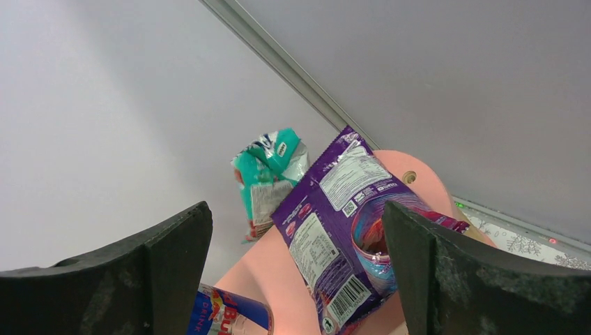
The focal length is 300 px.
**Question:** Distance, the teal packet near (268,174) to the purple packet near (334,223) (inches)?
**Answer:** About 3.9 in apart.

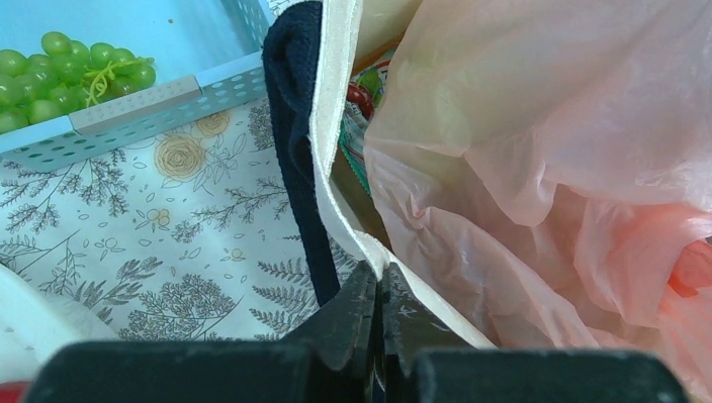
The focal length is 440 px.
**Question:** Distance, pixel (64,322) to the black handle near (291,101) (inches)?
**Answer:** About 5.9 in apart.

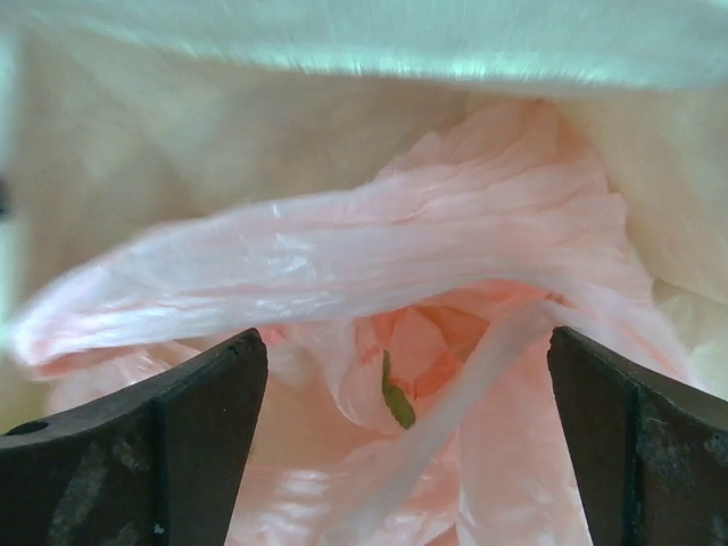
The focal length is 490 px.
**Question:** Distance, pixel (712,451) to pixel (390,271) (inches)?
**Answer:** About 4.6 in apart.

